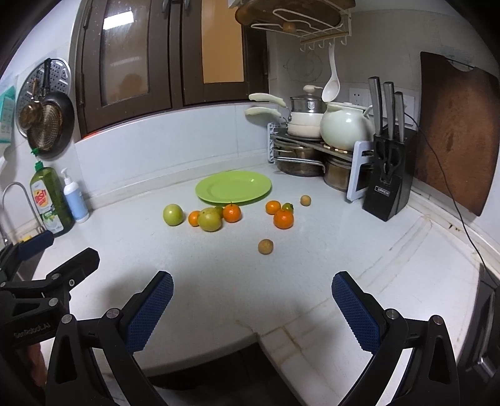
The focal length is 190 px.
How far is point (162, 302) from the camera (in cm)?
9.0
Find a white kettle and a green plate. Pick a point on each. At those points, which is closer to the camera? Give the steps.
White kettle: at (345, 128), depth: about 41.5 cm
Green plate: at (233, 187), depth: about 57.6 cm
Compare the depths: 41.5 < 57.6
Answer: white kettle
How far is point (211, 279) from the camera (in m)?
0.29
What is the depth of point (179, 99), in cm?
57.1
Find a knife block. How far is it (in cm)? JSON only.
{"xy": [387, 194], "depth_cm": 37.9}
